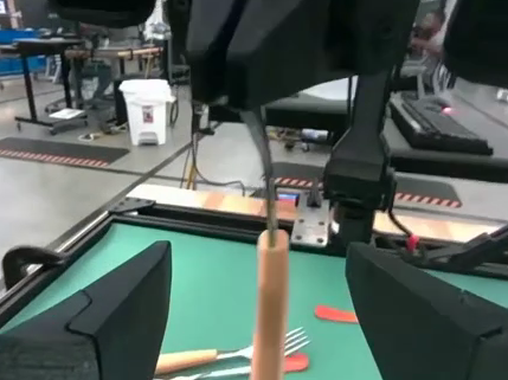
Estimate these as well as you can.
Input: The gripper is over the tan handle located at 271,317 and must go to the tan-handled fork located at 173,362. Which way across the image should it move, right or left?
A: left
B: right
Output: A: left
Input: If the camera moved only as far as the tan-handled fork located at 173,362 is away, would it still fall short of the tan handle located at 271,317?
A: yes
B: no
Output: B: no
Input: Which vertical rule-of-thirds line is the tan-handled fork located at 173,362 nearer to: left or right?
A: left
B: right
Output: A: left
